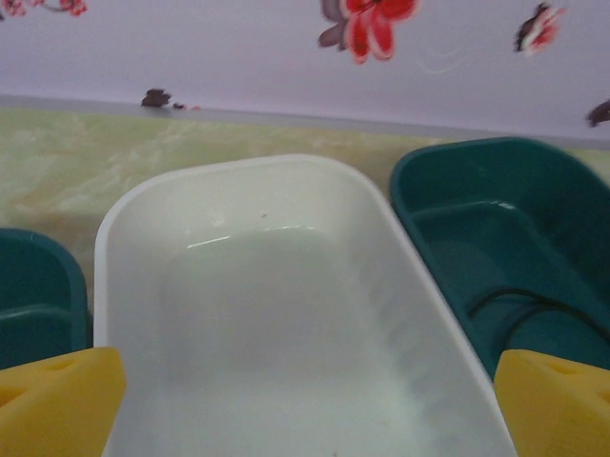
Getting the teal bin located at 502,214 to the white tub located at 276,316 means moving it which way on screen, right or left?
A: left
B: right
A: left
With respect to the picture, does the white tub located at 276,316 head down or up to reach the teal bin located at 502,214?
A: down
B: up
B: up
